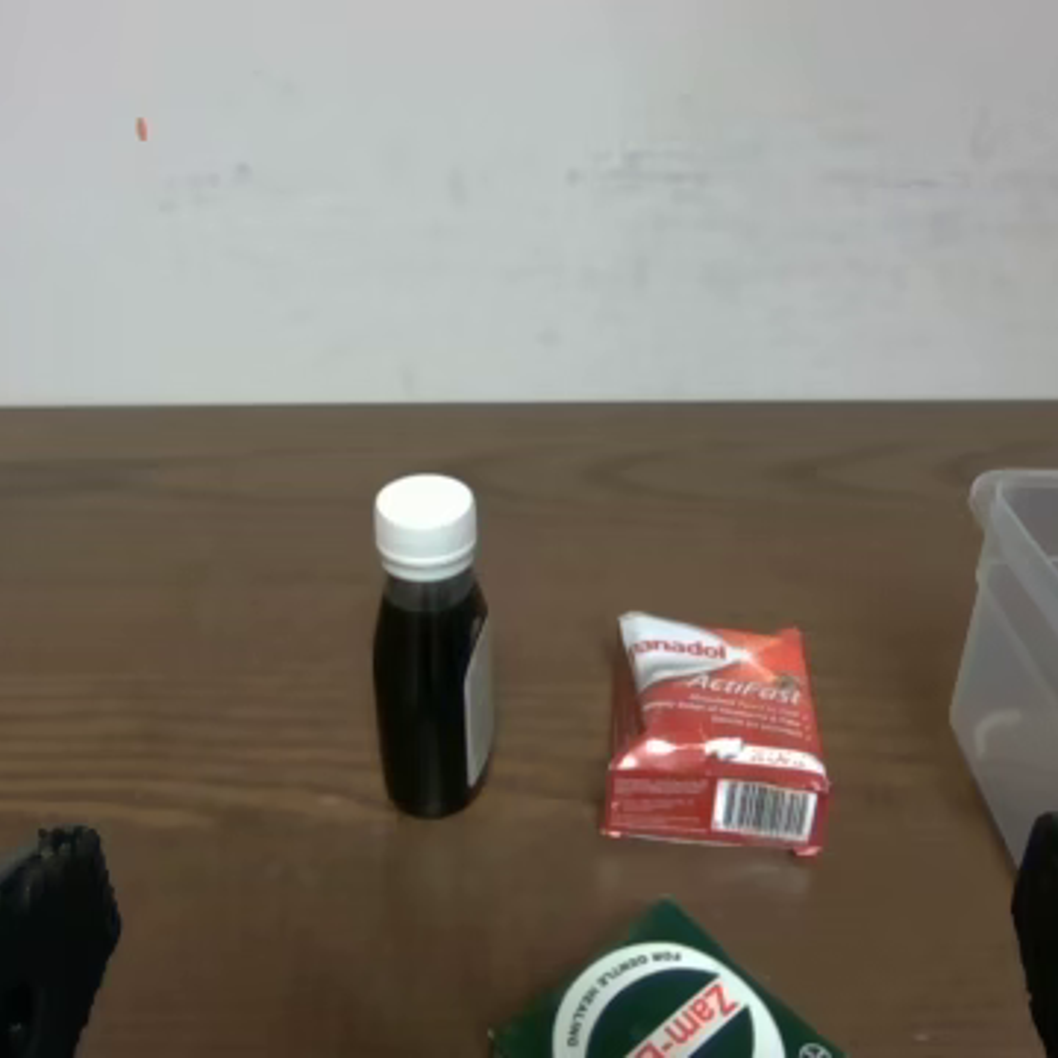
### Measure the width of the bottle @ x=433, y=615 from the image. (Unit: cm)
3.5 centimetres

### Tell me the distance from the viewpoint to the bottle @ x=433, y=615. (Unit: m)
0.283 metres

